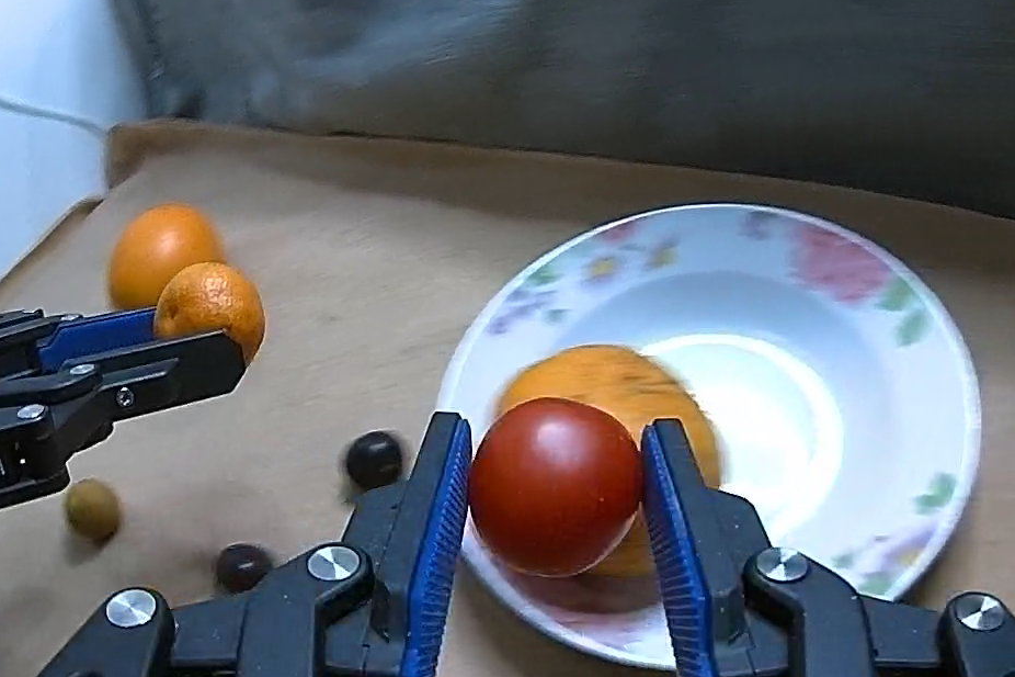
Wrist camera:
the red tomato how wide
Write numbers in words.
three centimetres

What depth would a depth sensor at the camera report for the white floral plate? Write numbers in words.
twenty-three centimetres

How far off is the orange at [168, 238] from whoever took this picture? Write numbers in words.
thirty-one centimetres

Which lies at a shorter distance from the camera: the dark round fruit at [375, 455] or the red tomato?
the red tomato

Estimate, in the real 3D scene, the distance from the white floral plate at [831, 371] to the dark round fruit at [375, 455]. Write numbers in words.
seventeen centimetres

